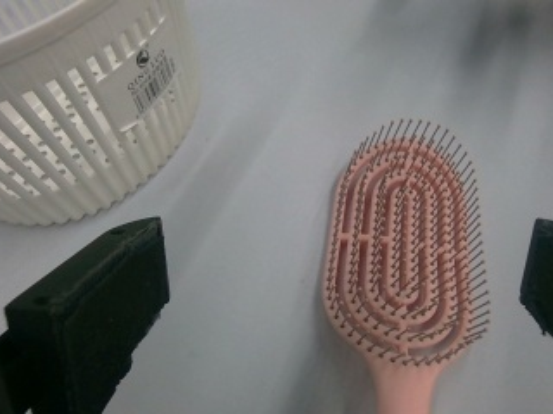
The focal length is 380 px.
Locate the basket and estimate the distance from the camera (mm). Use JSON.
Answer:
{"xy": [57, 111], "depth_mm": 145}

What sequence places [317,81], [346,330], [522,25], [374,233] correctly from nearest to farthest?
1. [346,330]
2. [374,233]
3. [317,81]
4. [522,25]

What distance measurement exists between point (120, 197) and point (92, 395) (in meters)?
0.150

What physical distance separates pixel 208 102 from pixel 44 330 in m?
0.211

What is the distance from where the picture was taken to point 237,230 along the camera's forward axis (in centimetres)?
20.3

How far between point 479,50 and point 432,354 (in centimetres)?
23.7

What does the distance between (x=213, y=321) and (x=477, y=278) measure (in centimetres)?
13.3

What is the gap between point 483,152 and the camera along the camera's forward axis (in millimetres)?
224

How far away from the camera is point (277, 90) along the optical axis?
257 mm

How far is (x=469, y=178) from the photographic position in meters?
0.214

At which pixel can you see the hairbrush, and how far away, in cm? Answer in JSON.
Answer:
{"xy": [406, 250], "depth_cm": 17.8}

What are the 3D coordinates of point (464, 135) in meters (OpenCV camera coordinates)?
(0.121, -0.046, 0.232)

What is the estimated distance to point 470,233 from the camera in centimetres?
19.0

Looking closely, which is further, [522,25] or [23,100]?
[522,25]

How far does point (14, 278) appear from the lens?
0.193 metres

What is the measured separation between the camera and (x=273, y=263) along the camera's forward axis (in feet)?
0.631

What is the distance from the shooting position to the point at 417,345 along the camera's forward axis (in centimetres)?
15.0

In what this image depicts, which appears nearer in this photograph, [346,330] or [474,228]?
[346,330]

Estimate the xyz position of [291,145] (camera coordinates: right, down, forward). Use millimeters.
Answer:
(9, -38, 231)
